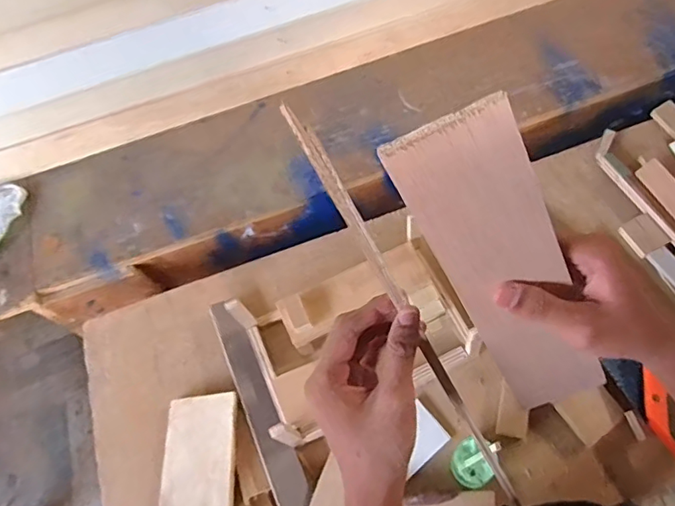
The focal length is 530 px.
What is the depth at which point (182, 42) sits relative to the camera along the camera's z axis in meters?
0.923

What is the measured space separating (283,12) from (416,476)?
0.742 meters

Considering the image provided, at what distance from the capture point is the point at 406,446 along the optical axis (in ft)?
1.118

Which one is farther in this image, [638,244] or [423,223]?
[638,244]

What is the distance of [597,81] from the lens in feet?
2.969

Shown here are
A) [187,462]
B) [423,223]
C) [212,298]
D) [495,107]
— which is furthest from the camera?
[212,298]

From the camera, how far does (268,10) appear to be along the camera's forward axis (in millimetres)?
888

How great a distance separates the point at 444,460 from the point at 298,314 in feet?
0.904

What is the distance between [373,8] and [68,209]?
634mm

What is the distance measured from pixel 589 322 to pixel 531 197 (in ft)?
0.295

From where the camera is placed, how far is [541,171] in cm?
87.5

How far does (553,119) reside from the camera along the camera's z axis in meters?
0.956

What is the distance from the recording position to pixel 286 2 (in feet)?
2.887

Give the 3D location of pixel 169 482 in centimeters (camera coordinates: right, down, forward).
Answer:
(-21.8, 30.8, 74.3)

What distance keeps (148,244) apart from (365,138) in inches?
15.90

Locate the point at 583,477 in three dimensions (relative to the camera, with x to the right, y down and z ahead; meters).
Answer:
(0.323, 0.295, 0.651)

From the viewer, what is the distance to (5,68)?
0.863 metres

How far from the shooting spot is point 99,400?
84.2cm

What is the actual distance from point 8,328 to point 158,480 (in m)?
1.234

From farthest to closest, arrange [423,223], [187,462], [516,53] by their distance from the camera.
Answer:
[516,53] → [187,462] → [423,223]

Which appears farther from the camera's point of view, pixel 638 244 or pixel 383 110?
pixel 383 110

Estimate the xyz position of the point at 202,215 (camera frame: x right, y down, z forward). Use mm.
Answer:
(-222, -63, 942)

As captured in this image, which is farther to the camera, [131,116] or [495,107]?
[131,116]
